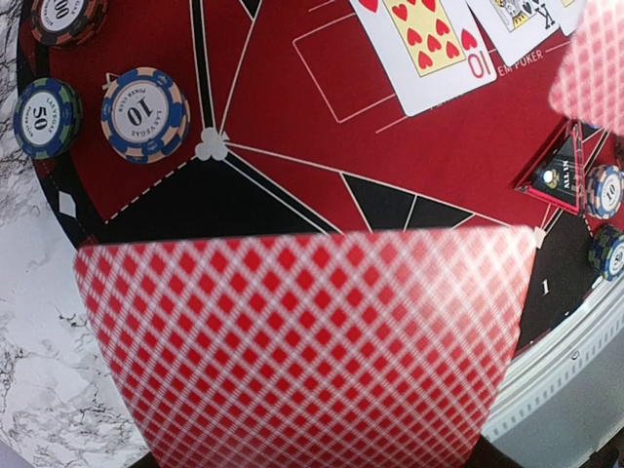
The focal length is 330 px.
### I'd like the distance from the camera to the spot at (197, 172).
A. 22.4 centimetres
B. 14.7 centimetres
B

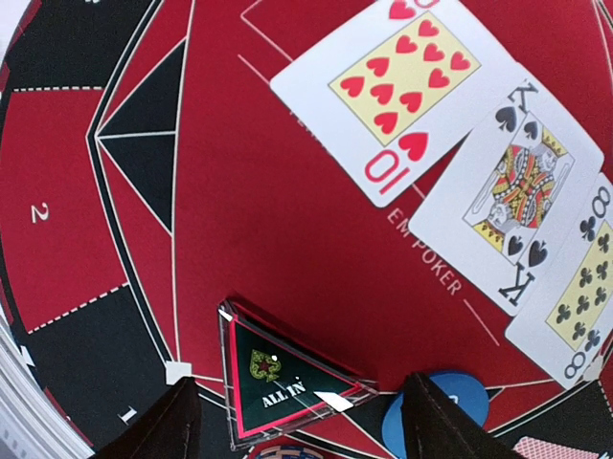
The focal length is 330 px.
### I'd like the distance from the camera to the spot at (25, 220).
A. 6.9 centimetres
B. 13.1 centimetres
B

